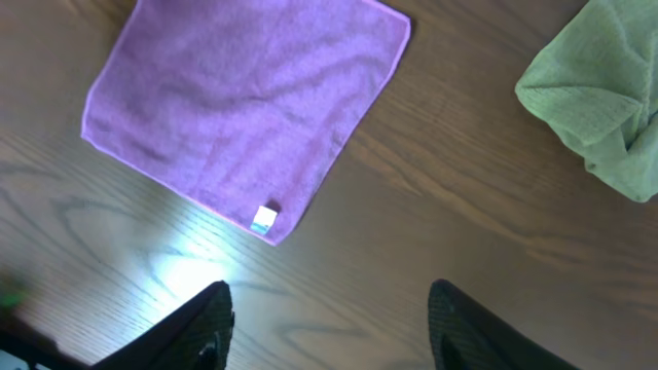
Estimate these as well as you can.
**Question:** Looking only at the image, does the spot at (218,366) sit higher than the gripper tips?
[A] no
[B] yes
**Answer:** [A] no

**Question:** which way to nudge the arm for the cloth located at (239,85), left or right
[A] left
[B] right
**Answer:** [A] left

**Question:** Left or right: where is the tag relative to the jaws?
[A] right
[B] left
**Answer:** [B] left

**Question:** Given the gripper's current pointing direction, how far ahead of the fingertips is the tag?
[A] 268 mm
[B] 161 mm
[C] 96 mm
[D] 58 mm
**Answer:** [A] 268 mm

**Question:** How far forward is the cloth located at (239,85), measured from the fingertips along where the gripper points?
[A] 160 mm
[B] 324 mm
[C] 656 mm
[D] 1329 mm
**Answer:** [B] 324 mm

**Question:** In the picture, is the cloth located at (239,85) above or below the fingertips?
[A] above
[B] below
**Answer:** [A] above

